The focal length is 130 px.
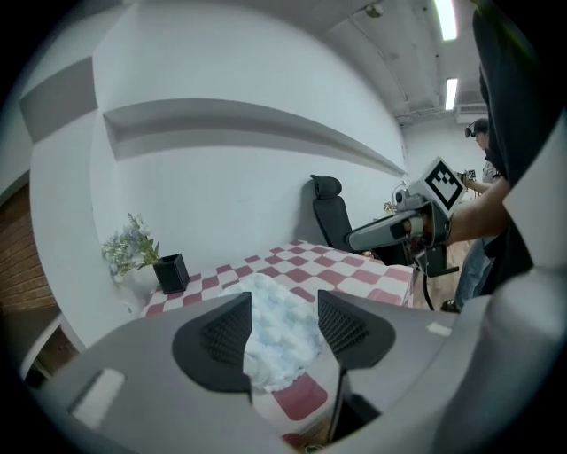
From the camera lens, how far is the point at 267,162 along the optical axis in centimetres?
73.0

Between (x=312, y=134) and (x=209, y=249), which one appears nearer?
(x=209, y=249)

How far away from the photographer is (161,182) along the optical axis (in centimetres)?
44.8

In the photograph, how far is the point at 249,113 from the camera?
0.56 m

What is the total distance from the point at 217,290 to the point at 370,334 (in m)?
0.48

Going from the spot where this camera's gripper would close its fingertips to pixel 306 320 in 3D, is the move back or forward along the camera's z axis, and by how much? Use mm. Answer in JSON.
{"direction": "forward", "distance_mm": 79}

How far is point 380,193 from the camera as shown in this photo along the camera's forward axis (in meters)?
1.81

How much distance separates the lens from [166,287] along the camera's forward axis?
0.36 meters

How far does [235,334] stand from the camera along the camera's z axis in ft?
0.23

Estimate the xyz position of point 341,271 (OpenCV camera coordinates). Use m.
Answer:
(0.203, 0.159, 0.427)

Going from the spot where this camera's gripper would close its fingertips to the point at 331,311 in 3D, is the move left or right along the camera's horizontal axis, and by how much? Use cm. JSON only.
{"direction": "right", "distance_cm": 2.2}

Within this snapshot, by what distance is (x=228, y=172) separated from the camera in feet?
2.01

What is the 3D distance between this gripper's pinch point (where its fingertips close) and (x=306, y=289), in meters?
0.30

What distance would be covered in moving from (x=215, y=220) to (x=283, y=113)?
66.5 centimetres

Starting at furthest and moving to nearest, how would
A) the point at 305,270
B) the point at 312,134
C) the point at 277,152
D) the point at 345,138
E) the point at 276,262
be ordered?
the point at 345,138 > the point at 312,134 > the point at 277,152 > the point at 276,262 > the point at 305,270

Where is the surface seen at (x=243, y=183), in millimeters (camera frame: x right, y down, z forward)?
(-207, -218, 662)

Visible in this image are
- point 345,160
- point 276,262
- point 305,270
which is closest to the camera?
point 305,270

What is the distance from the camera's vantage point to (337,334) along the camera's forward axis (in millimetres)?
65

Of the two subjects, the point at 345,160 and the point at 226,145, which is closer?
the point at 226,145

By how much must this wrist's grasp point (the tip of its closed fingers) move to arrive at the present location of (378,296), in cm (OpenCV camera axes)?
(23.9, 13.0, 16.8)

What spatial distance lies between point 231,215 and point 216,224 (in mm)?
86

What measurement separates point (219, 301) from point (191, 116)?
0.79 m

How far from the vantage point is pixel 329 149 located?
40.39 inches

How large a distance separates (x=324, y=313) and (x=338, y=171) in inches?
50.18

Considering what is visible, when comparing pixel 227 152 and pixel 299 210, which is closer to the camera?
pixel 227 152

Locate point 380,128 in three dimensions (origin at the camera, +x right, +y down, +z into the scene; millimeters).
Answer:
(1499, -1506, 1506)

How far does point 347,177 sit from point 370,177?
66.5 centimetres
